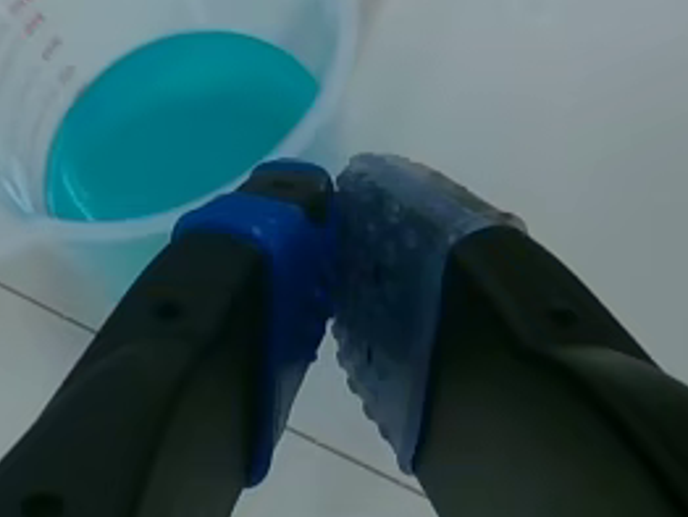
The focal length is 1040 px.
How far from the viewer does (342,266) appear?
0.127 m

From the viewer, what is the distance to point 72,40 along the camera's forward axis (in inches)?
9.93

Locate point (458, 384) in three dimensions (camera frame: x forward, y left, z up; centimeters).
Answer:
(10.3, -1.1, -1.2)

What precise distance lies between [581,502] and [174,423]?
0.105 feet

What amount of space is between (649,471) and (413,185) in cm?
5.2

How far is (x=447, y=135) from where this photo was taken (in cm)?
28.5

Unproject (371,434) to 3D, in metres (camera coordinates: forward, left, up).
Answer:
(0.258, -0.006, -0.042)

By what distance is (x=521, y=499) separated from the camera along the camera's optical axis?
0.306ft

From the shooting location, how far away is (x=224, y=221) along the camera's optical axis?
0.108 metres

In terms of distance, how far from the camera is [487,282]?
0.322ft

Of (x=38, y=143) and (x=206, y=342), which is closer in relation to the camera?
(x=206, y=342)

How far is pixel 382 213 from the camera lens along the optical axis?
4.58 inches

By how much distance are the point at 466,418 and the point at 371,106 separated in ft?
0.645

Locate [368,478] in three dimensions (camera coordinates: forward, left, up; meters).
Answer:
(0.254, -0.005, -0.052)

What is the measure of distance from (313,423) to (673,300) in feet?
0.306

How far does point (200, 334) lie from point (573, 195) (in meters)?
0.202

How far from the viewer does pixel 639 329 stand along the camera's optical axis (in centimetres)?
26.2

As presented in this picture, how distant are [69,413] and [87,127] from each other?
0.197 metres

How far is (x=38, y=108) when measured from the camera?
25.1 cm
